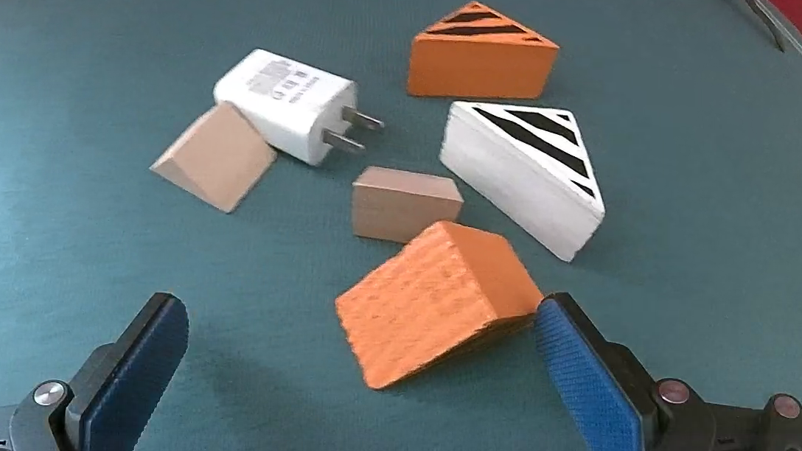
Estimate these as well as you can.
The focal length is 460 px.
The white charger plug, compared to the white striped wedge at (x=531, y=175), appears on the left side in the image.
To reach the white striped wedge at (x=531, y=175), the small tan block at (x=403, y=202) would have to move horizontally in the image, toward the right.
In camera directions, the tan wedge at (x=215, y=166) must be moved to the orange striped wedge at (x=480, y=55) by 9.5 cm right, 4.3 cm up and 2.1 cm forward.
